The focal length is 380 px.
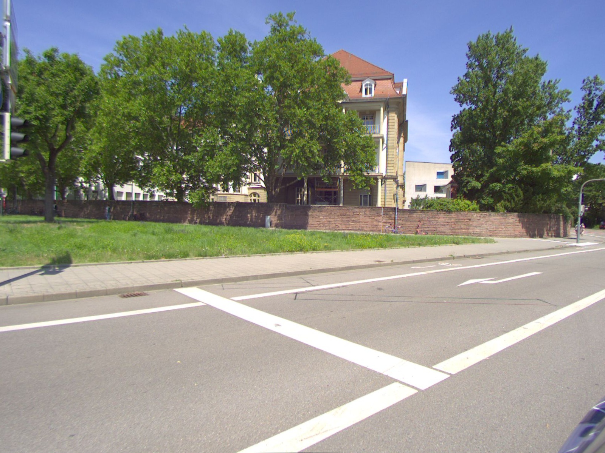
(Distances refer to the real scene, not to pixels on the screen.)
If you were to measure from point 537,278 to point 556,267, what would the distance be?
139 inches

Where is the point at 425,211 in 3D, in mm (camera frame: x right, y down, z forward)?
(10946, -1257, 33436)

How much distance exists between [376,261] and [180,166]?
28.9 meters

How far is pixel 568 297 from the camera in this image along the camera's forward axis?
776 centimetres

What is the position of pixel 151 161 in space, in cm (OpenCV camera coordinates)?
(-1593, -664, 3947)

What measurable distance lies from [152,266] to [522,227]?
35725 millimetres

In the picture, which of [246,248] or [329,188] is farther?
[329,188]

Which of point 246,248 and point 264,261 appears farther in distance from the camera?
point 246,248

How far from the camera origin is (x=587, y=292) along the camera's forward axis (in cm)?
825

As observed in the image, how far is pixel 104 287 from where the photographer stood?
737 cm

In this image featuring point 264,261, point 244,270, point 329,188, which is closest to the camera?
point 244,270

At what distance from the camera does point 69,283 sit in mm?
7559

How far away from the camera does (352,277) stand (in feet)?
32.8

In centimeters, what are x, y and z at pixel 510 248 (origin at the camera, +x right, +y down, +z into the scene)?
(1127, 115, 2038)

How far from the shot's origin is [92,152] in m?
36.8

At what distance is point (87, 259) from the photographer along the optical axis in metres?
10.0

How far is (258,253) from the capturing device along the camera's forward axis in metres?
13.1

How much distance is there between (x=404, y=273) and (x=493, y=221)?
90.3ft

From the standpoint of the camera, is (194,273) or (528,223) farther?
(528,223)

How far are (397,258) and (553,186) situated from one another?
29929 mm

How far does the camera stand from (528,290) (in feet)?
27.6

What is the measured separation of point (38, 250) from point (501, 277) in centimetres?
1330

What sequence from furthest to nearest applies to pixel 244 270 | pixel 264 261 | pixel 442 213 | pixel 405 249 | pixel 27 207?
pixel 27 207 → pixel 442 213 → pixel 405 249 → pixel 264 261 → pixel 244 270
